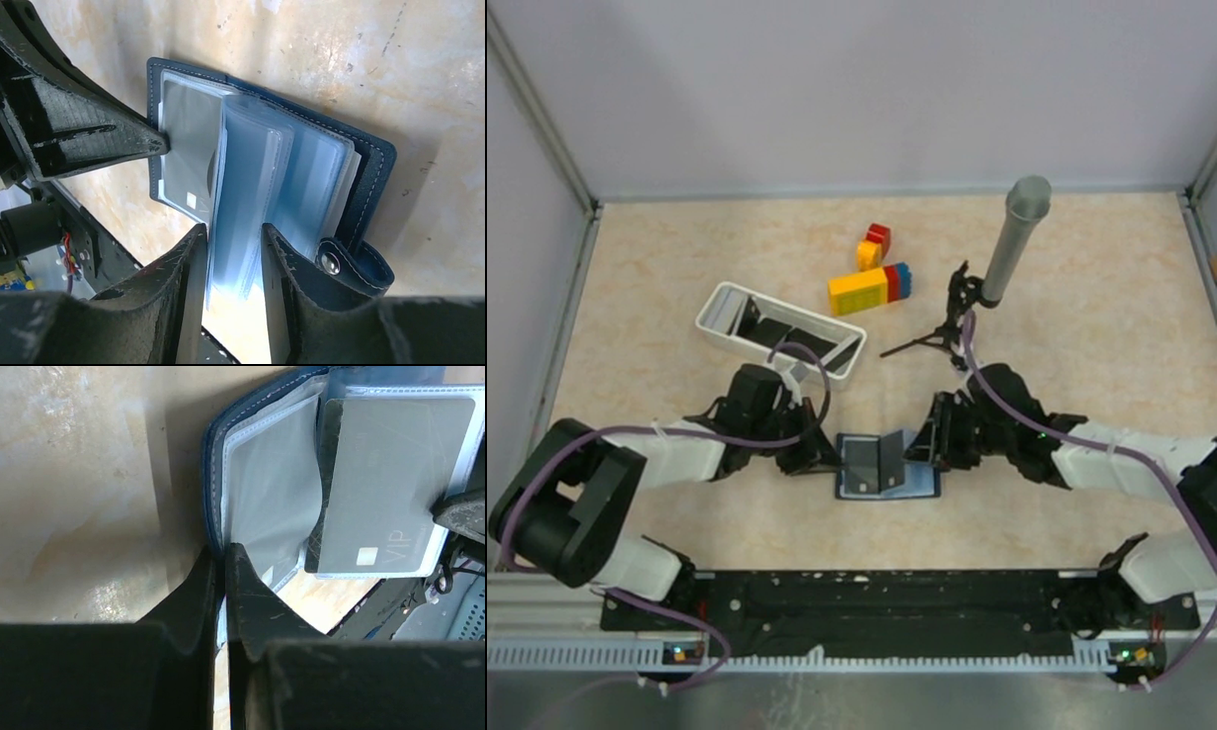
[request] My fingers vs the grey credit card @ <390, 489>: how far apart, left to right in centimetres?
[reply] 6.7 cm right
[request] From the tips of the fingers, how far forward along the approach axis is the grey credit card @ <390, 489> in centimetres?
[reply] approx. 3.3 cm
